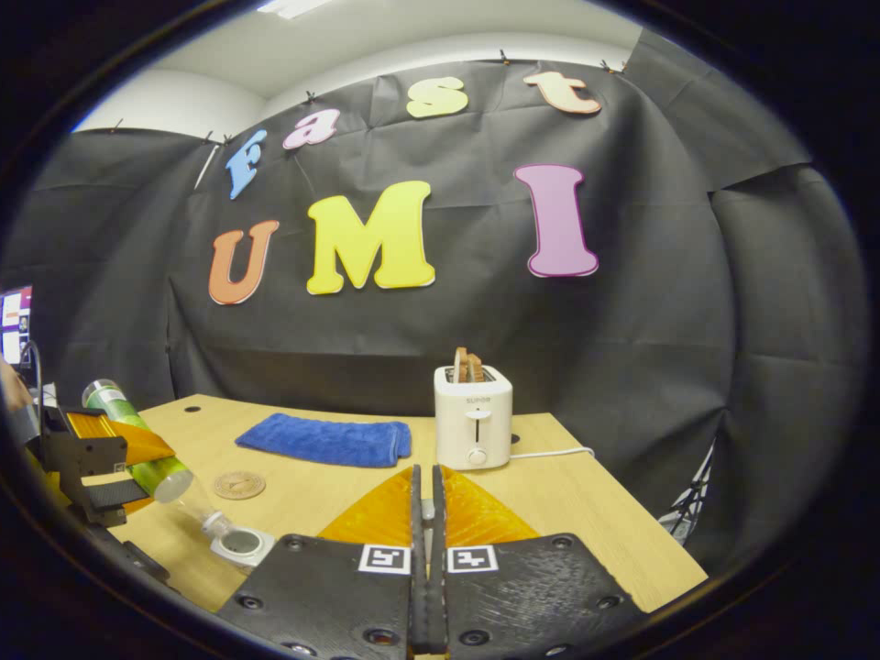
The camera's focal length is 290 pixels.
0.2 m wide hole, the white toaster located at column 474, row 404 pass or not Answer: Yes
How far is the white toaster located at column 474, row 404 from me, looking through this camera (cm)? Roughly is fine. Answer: Approx. 41 cm
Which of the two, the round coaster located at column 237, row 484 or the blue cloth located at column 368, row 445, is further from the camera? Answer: The blue cloth
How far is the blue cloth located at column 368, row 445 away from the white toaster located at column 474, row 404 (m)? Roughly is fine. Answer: Approx. 0.23 m
